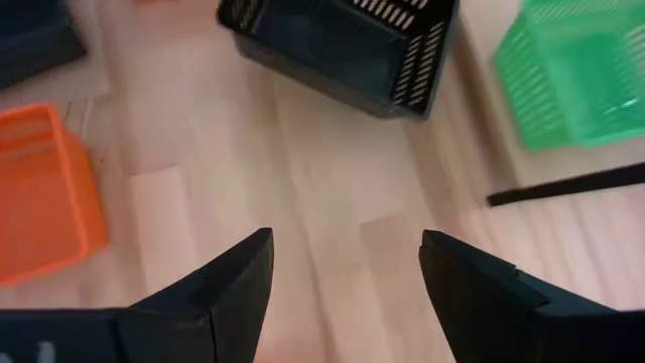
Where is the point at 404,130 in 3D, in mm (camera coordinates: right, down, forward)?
(80, -50, 307)

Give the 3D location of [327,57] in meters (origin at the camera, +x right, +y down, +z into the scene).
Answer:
(0.007, -0.120, 0.310)

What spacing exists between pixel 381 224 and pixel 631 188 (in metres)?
0.257

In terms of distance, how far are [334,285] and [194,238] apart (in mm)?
124

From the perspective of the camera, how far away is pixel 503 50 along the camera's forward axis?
25.9 centimetres

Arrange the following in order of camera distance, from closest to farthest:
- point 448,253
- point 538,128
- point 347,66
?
point 448,253 → point 538,128 → point 347,66

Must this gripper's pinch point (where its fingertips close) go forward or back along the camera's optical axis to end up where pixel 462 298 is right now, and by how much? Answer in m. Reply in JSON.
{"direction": "back", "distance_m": 0.029}

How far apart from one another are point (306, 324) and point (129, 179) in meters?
0.191

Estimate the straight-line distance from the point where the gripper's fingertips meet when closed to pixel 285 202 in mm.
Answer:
179

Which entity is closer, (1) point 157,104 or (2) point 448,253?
(2) point 448,253

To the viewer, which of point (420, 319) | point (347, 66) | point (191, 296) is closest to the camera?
point (191, 296)

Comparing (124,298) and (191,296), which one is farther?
(124,298)

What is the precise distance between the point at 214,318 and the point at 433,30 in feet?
0.958

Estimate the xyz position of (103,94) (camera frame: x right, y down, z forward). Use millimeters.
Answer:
(-190, -79, 284)

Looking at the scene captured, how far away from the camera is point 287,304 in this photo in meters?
0.269

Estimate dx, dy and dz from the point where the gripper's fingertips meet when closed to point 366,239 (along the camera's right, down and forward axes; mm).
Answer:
(30, 30, 176)

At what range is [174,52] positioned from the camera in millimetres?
297

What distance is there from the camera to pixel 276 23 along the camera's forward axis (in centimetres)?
29.3

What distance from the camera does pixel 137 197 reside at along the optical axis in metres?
0.271

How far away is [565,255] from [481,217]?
0.290ft

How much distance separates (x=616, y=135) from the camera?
213 mm

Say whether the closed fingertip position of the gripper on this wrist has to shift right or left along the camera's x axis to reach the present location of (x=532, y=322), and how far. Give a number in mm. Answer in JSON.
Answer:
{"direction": "right", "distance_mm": 28}

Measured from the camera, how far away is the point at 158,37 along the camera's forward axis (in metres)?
0.298

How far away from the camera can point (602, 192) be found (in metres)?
0.316

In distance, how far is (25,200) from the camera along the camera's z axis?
260 millimetres

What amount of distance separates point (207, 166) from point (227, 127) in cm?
3.9
